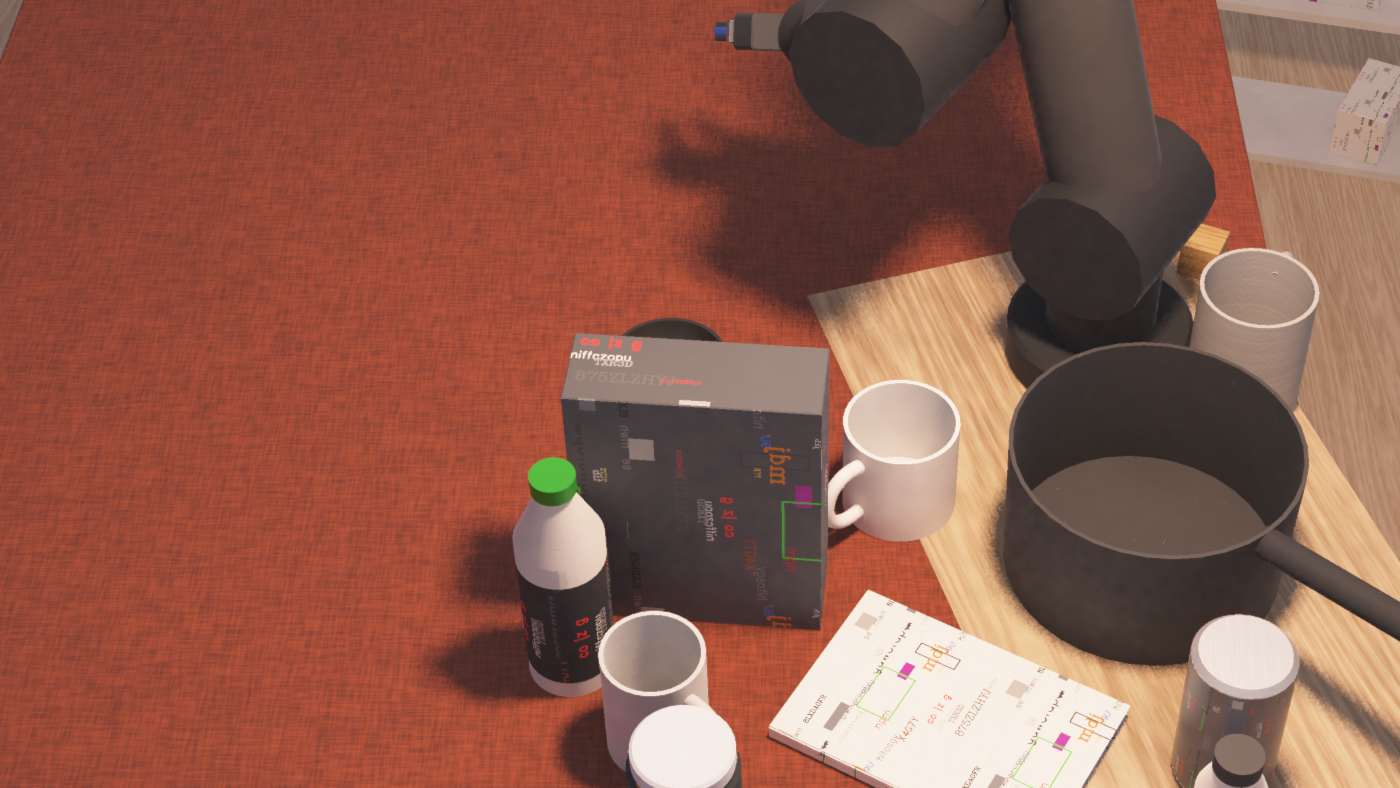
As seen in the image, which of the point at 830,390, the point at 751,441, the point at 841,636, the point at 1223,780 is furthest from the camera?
the point at 830,390

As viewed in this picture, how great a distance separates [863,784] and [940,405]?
29.0cm

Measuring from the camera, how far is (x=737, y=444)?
60.23 inches

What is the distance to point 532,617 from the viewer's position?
1.574m

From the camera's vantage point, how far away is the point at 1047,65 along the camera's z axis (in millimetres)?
1630

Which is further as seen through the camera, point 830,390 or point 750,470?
point 830,390

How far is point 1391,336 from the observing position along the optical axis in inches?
117.34

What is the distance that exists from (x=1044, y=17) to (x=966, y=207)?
0.368 metres

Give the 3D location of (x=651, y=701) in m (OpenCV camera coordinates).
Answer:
(-0.031, 0.194, 1.510)

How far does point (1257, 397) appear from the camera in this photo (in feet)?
5.438

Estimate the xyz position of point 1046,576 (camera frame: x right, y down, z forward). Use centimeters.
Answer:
(23.4, 12.3, 161.1)

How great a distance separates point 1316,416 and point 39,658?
5.667 feet

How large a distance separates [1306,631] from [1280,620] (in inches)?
0.75

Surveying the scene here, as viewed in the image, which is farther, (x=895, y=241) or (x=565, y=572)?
(x=895, y=241)

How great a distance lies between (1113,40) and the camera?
1.617 metres

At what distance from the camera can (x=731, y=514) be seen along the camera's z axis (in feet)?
5.181

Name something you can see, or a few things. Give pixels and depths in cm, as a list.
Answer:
- book (943, 709): 159.1 cm
- pot (1159, 490): 173.0 cm

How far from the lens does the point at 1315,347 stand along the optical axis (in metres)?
2.971
